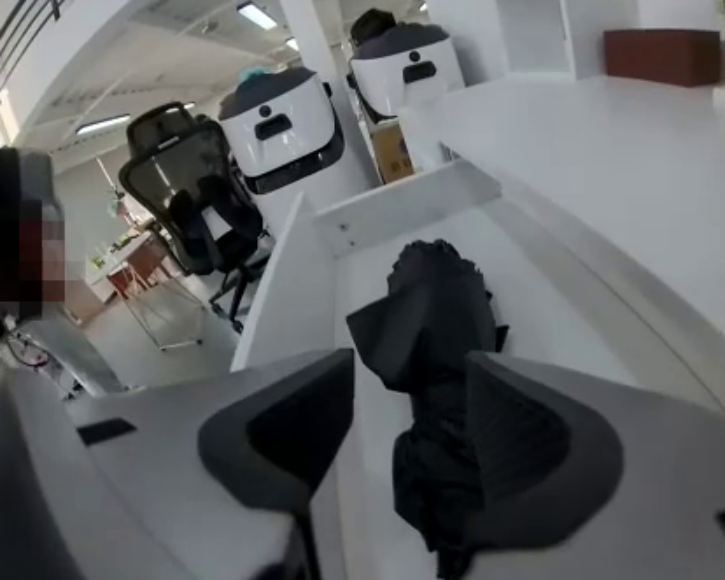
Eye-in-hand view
point [312, 254] z-depth (millimeters):
333
umbrella (x, y):
[438, 379]
